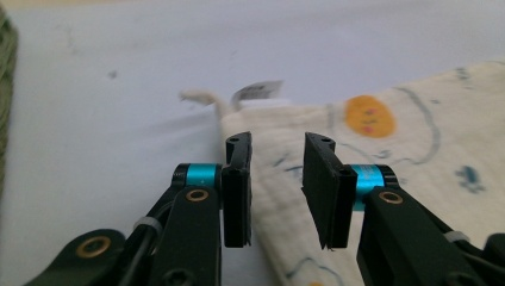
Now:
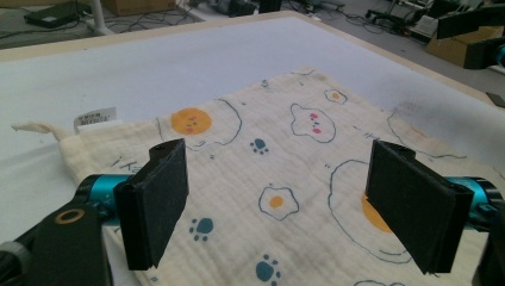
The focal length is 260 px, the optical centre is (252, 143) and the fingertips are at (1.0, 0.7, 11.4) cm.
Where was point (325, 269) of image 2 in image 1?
out of view
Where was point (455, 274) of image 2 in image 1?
out of view
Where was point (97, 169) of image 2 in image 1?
[258, 166]
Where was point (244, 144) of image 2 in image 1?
[447, 171]
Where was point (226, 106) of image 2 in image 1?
[412, 101]
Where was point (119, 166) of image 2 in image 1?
[284, 168]
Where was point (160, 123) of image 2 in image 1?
[332, 113]
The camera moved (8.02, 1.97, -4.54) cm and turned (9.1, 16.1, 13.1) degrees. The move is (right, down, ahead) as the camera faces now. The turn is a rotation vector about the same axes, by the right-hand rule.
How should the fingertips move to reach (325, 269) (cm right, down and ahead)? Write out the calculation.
In image 1: out of view, so can't triangulate
Estimated depth: about 15.4 cm
Right of the camera: about 4.4 cm
Down from the camera: about 7.6 cm
Offset = (right, down, depth) - fingertips = (4.4, 7.6, 15.4) - (1.0, 0.7, 11.4) = (3.4, 6.9, 4.0) cm
Between the fingers? no
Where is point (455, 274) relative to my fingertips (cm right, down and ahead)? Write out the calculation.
In image 1: out of view, so can't triangulate
Estimated depth: about 16.6 cm
Right of the camera: about 13.1 cm
Down from the camera: about 8.5 cm
Offset = (right, down, depth) - fingertips = (13.1, 8.5, 16.6) - (1.0, 0.7, 11.4) = (12.1, 7.8, 5.2) cm
Between the fingers? no
